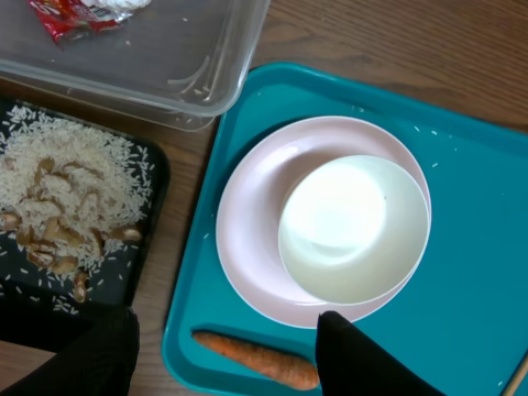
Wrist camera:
If each half of the frame held a separate inventory, which half's inventory, left or right, would contain the red wrapper?
=> left
If this photo were cropped to just its left half, would most of the red wrapper survive the crop?
=> yes
Which is safer from a crop that removes the bottom part of the photo, the carrot or the red wrapper?
=> the red wrapper
Sweeping left in the camera image, does the gripper travel away from or toward the carrot?
=> away from
Which vertical line of a 3x3 composition grid lies closer to the black tray at column 15, row 319: left or right?
=> left
